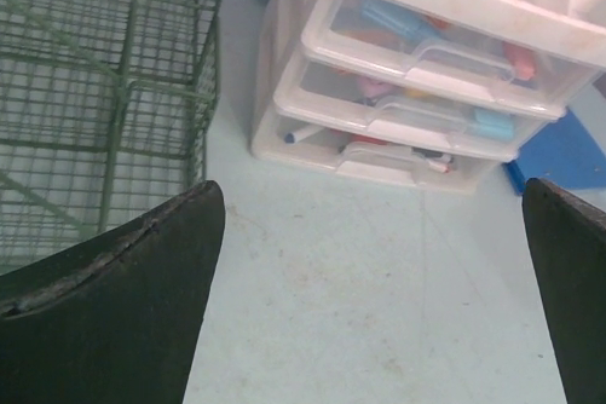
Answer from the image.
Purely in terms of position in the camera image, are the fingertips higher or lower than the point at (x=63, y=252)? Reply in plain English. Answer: The fingertips are higher in the camera image.
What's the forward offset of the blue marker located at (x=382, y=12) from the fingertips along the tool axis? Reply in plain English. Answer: Around 205 mm forward.
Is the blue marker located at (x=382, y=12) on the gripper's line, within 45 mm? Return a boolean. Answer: false
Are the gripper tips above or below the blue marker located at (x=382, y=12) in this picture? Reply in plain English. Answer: The gripper tips appear below the blue marker located at (x=382, y=12) in the picture.
